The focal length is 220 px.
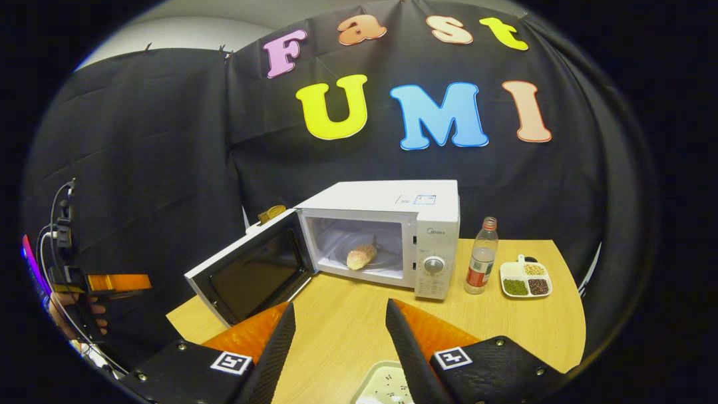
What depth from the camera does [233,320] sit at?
0.335 meters

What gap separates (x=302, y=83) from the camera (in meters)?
0.784

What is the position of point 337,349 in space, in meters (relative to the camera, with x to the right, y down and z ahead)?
(-0.035, 0.335, 0.330)

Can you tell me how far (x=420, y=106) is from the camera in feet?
2.197

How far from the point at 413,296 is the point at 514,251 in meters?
0.382

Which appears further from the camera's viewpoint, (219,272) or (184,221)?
(184,221)

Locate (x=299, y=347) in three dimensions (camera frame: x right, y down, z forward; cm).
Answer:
(-11.8, 34.6, 33.5)

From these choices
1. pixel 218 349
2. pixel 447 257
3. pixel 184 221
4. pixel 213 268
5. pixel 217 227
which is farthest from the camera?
pixel 217 227

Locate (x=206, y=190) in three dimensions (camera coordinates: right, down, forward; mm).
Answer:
(-820, -90, 942)

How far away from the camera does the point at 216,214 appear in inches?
39.88

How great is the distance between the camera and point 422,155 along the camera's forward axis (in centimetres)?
72.0

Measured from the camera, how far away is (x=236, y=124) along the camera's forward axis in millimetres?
935

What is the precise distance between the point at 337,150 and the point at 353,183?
17.9cm

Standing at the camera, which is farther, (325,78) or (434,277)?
(325,78)

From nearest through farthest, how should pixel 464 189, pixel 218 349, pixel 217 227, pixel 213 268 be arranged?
pixel 218 349 < pixel 213 268 < pixel 464 189 < pixel 217 227

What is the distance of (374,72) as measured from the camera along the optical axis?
685 millimetres

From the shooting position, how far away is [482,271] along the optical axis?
0.397 metres

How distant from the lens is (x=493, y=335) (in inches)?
11.23

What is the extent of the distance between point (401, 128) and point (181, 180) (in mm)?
1067

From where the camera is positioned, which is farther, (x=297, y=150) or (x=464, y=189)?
(x=297, y=150)

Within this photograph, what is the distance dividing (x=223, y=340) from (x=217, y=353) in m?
0.022

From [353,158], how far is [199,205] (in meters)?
0.867

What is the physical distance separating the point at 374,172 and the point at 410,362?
0.758 m
